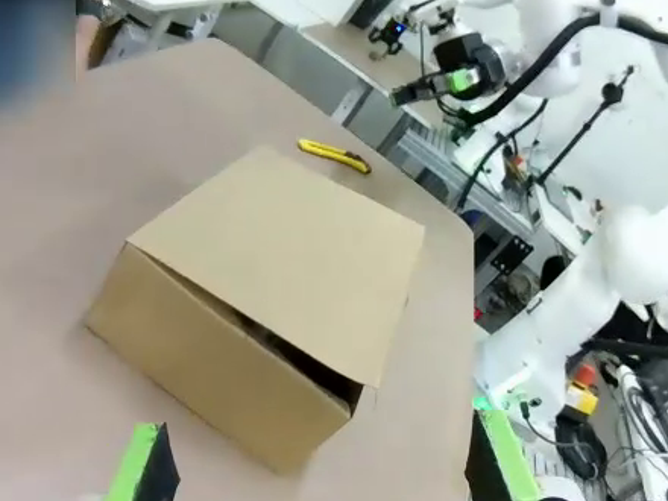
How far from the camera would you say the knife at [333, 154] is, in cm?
83.1 centimetres
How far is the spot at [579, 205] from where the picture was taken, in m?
2.399 metres
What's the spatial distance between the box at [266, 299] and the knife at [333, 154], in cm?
50.9 centimetres
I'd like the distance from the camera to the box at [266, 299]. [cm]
35.7 centimetres
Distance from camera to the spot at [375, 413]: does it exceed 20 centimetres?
yes
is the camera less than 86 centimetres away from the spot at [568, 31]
yes
